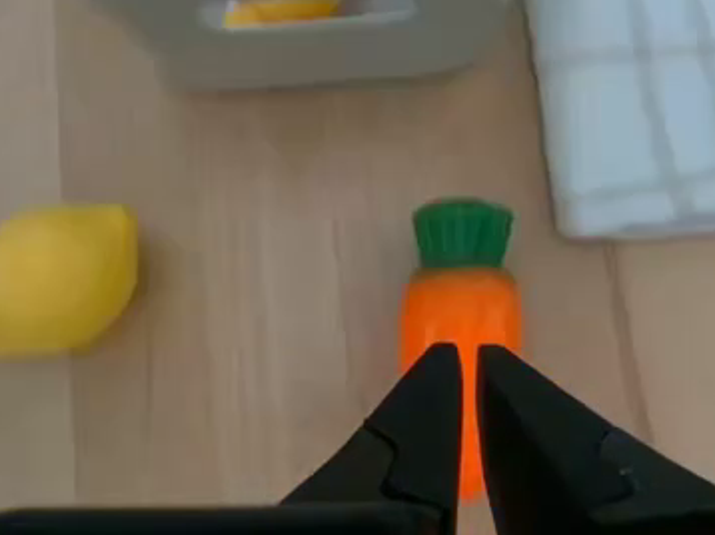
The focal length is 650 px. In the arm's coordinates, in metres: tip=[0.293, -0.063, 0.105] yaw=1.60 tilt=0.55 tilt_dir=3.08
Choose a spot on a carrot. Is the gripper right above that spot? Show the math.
Carrot: at (458, 308)
Where the gripper would land: (428, 387)
Gap right in the image ≈ 0.007 m
Gap up in the image ≈ 0.022 m
Image right, in the arm's axes = (cos(yaw), sin(yaw)) = (cos(1.60), sin(1.60)) = (-0.029, 1.000)
Image up, in the arm's axes = (-sin(yaw), cos(yaw)) = (-1.000, -0.029)
Move = gap right × image right + gap up × image up = 0.007 × (-0.029, 1.000) + 0.022 × (-1.000, -0.029) = (-0.022, 0.006) m
New position = tip + move = (0.293, -0.063) + (-0.022, 0.006) = (0.271, -0.057) m
Distance to move = √((-0.022)² + 0.006²) = 0.023 m
Lined up (within 0.02 m)? 0.023 ≥ 0.02, so no
